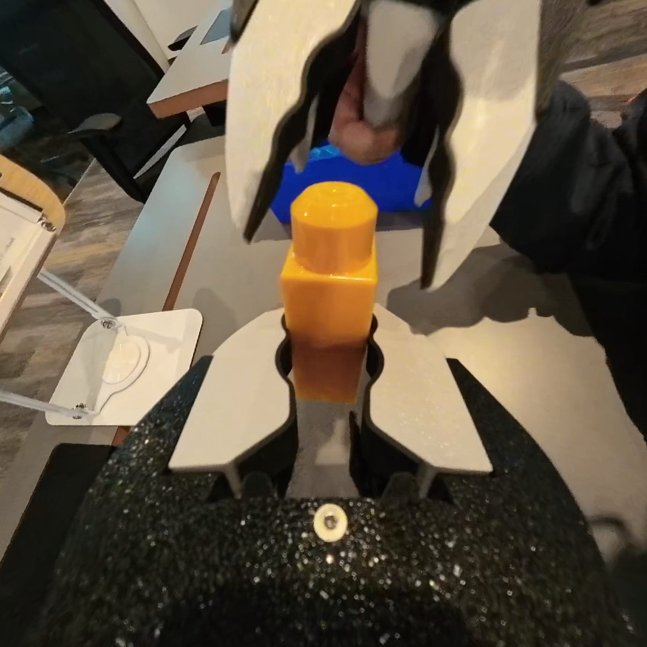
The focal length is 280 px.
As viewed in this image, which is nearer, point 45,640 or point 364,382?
point 45,640

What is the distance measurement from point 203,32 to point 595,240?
1.106m

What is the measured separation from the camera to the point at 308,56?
8.6 cm

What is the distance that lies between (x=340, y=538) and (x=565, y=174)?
0.274m

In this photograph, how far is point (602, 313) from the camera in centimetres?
27.9

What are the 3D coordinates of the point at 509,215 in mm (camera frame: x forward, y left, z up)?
(232, -153, 89)

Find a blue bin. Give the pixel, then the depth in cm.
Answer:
(395, 183), 37.3 cm

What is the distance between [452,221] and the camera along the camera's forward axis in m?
0.082

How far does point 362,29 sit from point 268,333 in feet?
0.414

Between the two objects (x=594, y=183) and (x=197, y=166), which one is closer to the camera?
(x=594, y=183)

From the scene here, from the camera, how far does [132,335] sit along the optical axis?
436 millimetres

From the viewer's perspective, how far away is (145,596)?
4.1 cm

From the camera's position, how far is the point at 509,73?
84 mm

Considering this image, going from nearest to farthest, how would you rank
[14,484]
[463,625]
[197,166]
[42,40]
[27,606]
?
1. [463,625]
2. [27,606]
3. [14,484]
4. [197,166]
5. [42,40]

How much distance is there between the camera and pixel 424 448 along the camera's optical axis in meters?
0.066

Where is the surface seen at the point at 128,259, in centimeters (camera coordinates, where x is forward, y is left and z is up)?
(54.3, 37.1, 12.1)

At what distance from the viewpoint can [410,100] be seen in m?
0.125

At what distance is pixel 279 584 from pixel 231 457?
0.090 feet

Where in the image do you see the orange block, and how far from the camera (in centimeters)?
(331, 280), 8.9 centimeters

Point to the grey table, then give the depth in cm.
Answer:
(500, 372), 27.8 cm
